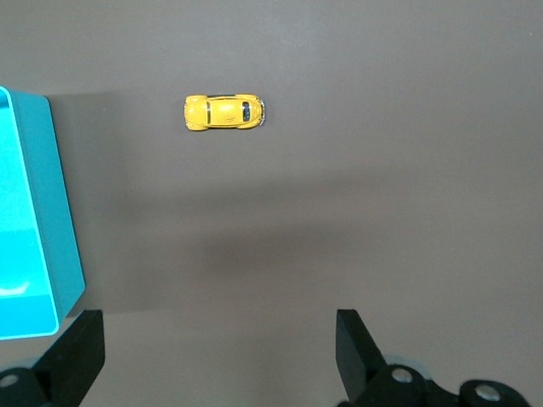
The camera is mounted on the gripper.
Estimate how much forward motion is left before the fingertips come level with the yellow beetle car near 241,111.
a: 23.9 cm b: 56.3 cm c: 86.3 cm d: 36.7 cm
d: 36.7 cm

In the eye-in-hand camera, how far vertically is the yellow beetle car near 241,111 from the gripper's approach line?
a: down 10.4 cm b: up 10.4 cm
b: up 10.4 cm

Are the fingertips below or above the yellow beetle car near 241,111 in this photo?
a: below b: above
a: below

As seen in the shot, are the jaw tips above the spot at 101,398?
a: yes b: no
a: yes

